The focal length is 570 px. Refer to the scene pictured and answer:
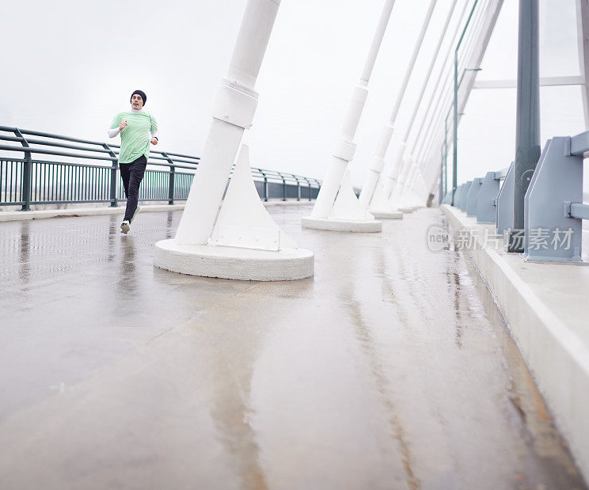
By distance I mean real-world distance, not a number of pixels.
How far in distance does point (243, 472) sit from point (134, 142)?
6526 millimetres

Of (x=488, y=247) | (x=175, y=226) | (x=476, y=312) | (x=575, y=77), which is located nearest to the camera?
(x=476, y=312)

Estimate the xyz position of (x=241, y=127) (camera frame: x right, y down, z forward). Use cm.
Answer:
(-43, -97, 468)

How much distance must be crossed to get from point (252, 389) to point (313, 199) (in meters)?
31.6

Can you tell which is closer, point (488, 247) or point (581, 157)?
point (581, 157)

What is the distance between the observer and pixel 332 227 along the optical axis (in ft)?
32.4

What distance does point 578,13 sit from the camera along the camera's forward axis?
18.5 m

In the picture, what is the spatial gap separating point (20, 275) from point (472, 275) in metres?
3.60

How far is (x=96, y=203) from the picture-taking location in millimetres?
12400

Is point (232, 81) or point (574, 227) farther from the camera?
point (232, 81)

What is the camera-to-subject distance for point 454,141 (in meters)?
25.3

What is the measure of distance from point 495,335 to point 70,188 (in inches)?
388

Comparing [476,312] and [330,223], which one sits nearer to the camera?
[476,312]

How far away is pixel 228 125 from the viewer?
461 centimetres

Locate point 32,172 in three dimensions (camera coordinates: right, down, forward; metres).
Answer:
(-4.49, -1.23, 9.65)

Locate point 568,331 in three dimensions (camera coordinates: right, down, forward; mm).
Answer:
(901, 283, 1885)

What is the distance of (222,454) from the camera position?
1466 mm

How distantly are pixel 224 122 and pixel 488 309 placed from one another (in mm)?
2503

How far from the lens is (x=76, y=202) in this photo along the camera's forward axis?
1122 cm

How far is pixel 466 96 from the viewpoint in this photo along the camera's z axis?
33.6 m

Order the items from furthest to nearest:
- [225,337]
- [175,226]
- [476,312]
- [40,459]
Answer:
[175,226] → [476,312] → [225,337] → [40,459]

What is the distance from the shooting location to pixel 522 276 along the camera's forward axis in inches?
127

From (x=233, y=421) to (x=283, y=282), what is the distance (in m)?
2.55
